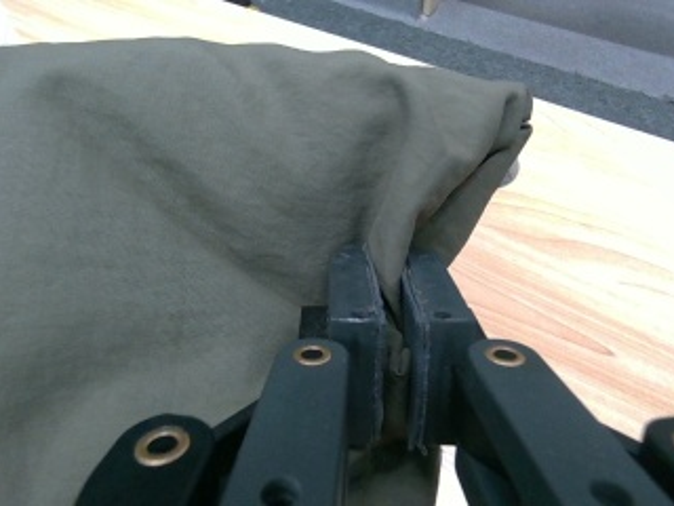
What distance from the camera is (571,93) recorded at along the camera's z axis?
123.6cm

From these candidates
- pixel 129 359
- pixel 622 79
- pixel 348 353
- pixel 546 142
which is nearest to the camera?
pixel 348 353

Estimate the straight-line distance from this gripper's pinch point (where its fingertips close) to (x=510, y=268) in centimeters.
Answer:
18.8

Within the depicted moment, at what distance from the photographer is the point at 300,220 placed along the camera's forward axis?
0.107 metres

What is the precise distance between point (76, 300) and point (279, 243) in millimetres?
45

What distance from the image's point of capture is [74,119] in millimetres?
109

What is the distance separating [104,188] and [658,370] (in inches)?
10.60

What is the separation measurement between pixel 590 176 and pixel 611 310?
0.103 meters

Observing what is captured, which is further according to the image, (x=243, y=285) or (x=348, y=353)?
(x=243, y=285)

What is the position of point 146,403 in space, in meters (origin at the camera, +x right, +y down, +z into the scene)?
(-0.041, 0.032, 0.097)

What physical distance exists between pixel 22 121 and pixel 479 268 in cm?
23.6

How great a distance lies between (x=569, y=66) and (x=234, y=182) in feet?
4.832

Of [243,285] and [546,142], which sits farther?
[546,142]

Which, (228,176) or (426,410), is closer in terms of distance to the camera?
(426,410)

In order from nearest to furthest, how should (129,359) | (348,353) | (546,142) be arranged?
(348,353) → (129,359) → (546,142)

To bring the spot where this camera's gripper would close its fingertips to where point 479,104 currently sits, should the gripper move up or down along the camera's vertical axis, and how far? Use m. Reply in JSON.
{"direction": "up", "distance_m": 0.041}

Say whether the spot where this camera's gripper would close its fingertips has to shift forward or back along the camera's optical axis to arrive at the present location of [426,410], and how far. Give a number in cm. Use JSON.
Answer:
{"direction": "back", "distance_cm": 3.4}

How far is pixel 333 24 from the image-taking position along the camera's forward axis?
148.8 cm

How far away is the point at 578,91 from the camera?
123.8cm

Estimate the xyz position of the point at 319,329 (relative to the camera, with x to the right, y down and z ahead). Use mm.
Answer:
(-3, 14, 86)

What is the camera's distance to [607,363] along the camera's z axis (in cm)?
24.1

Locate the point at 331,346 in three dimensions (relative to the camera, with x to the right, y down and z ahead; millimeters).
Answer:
(-1, 15, 72)

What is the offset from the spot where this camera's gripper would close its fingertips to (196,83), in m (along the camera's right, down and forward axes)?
(-0.044, -0.048, 0.000)

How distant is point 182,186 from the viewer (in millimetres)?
109

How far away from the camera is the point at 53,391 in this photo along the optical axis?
95 mm

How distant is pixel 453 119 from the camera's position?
103mm

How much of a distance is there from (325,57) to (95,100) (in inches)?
2.24
